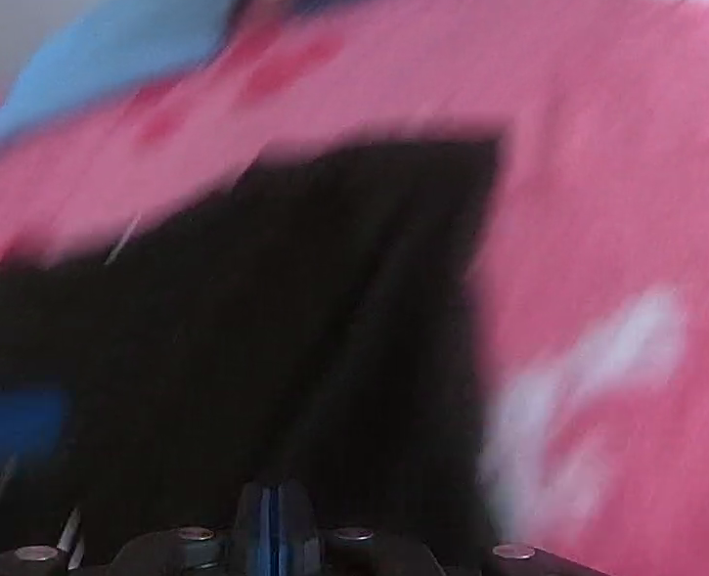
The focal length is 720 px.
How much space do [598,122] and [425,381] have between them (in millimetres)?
124

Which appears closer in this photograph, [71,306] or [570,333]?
[570,333]

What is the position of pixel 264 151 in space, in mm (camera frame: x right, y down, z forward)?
(-44, -68, 355)

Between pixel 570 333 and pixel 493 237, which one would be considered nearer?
pixel 570 333

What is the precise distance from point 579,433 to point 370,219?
0.109 meters

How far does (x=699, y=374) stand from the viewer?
0.169 m

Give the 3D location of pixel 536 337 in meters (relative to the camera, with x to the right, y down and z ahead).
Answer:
(0.051, 0.014, 0.202)

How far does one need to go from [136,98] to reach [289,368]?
356 mm

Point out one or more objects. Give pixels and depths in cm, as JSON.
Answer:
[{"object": "garment", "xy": [280, 321], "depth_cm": 24.5}]

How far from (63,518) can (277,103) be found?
9.65 inches

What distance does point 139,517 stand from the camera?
0.720ft

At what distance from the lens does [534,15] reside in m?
0.321

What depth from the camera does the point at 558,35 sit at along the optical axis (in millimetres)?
300

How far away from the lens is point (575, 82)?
10.72 inches

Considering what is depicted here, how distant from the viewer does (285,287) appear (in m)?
0.256

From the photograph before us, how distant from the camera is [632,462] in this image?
163 mm

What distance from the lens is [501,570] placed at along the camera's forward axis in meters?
0.086

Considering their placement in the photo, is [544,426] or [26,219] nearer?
[544,426]
